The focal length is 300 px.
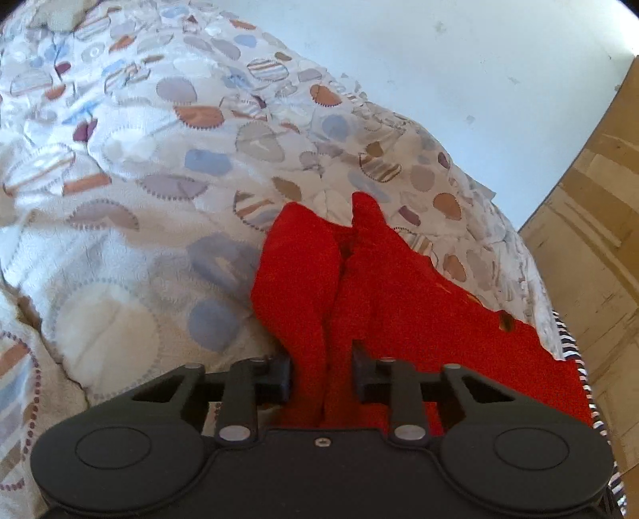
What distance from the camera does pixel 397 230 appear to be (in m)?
0.376

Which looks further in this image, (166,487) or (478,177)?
(478,177)

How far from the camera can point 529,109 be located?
3.501 feet

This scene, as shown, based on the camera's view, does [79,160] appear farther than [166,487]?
Yes

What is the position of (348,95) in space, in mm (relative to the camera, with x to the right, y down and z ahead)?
(51, -361, 520)

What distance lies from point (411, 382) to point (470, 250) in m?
0.433

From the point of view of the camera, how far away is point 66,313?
4.79 inches

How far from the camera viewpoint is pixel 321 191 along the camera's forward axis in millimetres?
352

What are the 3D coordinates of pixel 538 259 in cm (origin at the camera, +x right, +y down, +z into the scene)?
(105.7, -8.1, 119.2)

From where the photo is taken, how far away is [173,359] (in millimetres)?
141

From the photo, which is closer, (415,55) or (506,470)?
(506,470)

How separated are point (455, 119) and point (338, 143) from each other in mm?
1105

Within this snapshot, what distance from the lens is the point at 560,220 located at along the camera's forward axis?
3.712ft

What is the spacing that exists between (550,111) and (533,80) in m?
0.186

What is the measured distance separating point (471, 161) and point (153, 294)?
1.539m

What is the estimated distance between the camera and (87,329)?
124 mm

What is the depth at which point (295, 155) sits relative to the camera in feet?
1.229
